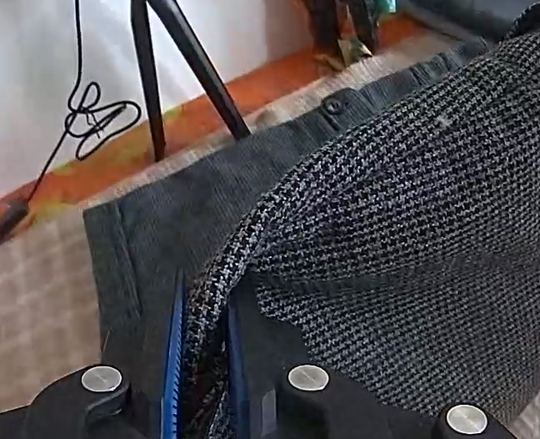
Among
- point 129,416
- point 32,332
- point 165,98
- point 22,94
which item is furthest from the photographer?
point 165,98

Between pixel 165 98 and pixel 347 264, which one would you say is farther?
pixel 165 98

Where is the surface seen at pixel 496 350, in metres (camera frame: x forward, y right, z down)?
(0.132, 0.064, 0.038)

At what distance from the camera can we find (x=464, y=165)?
112mm

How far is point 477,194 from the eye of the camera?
115 millimetres

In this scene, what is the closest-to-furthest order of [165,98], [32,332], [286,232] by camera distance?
[286,232] < [32,332] < [165,98]

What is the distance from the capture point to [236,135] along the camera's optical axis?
43.4 cm

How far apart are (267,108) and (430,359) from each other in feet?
1.213

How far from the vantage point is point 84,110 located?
47.7 centimetres

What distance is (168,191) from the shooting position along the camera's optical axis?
1.247 feet

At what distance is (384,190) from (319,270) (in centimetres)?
2.2

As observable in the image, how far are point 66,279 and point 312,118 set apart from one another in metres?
0.233

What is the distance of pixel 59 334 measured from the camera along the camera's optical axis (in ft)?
1.126

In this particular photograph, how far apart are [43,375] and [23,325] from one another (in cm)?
5.7

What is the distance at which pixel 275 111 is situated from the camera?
1.501 ft

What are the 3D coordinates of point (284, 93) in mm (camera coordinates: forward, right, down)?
(490, 15, -121)

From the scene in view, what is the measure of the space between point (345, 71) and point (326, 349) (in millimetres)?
401

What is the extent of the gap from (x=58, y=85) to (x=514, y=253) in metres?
0.444

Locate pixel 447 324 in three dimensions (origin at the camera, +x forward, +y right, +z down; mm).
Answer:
(124, 45, 27)

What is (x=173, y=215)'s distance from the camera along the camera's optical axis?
36.5 centimetres

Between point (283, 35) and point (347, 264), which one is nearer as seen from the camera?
point (347, 264)

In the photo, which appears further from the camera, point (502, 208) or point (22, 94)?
point (22, 94)

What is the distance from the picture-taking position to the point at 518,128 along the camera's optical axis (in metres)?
0.117
